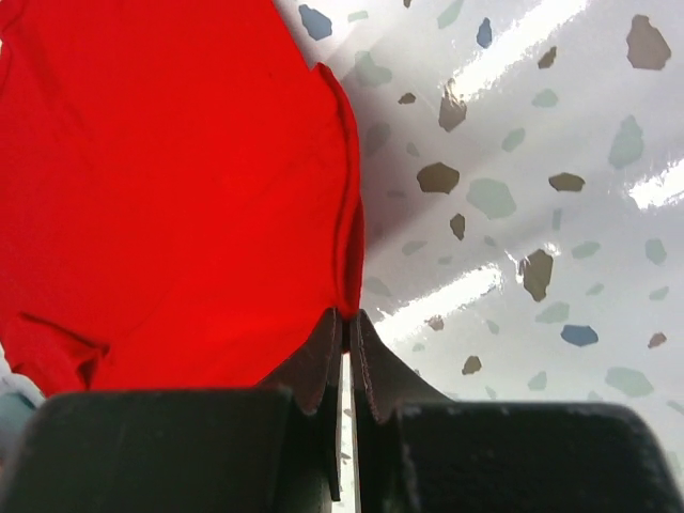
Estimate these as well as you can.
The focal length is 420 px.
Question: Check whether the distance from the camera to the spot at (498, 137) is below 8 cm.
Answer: no

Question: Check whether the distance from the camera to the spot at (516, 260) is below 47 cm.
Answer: yes

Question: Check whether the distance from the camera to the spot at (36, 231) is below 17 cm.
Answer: no

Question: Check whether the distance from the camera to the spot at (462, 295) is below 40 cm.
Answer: yes

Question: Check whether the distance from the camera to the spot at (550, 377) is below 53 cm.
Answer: yes

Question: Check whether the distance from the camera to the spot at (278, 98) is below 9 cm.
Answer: no

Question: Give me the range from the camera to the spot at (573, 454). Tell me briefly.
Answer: Roughly 3 cm from the viewpoint.

